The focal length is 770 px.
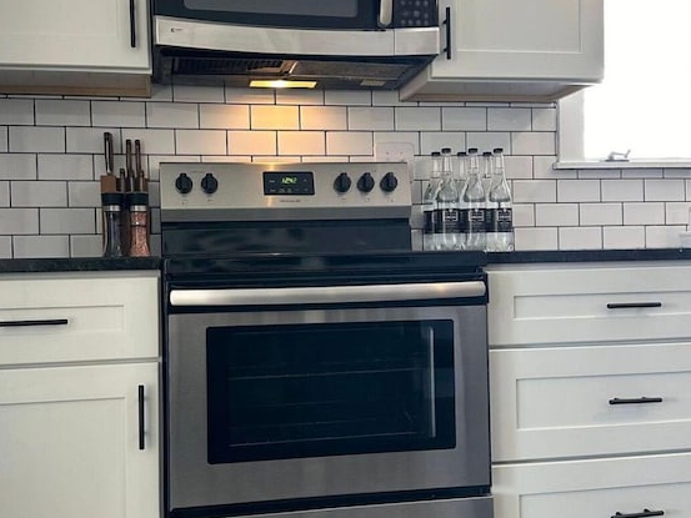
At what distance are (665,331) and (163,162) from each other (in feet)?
4.69

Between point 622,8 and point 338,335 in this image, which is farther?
point 622,8

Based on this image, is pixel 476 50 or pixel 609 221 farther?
pixel 609 221

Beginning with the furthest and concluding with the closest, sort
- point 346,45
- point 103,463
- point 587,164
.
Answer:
1. point 587,164
2. point 346,45
3. point 103,463

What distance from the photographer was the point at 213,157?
236 centimetres

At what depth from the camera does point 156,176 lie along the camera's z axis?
233 cm

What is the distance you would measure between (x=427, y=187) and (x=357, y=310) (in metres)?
0.76

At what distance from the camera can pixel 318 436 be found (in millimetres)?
1797

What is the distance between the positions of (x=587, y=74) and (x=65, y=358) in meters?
1.63

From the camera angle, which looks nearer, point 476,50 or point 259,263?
point 259,263

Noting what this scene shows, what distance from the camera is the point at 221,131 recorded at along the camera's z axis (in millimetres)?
2376

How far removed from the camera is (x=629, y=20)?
9.09 ft

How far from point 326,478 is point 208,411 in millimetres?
319

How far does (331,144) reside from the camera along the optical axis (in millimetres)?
2446

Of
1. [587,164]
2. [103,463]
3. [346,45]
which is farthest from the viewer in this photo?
[587,164]

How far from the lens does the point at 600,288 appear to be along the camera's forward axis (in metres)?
1.95

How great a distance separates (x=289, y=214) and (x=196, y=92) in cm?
49

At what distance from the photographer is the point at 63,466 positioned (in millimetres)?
1677

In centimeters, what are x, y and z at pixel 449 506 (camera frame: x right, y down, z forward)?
(25, 59, 184)

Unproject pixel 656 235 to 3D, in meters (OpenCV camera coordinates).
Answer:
(1.05, -0.08, 2.65)

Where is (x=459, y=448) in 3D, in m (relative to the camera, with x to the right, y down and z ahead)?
(0.27, 0.46, 1.86)

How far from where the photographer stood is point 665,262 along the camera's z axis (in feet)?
6.50

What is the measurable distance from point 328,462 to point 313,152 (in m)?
1.03
